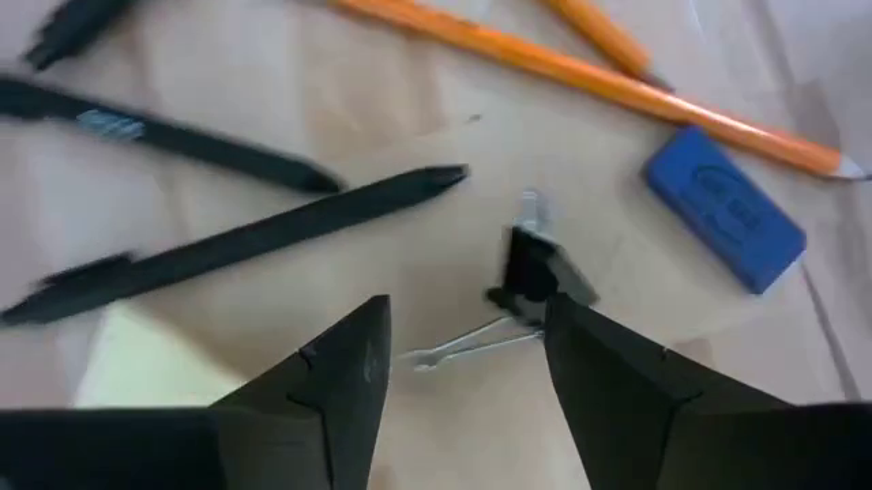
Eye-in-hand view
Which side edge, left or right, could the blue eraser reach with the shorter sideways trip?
right
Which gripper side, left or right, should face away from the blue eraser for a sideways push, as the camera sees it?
left
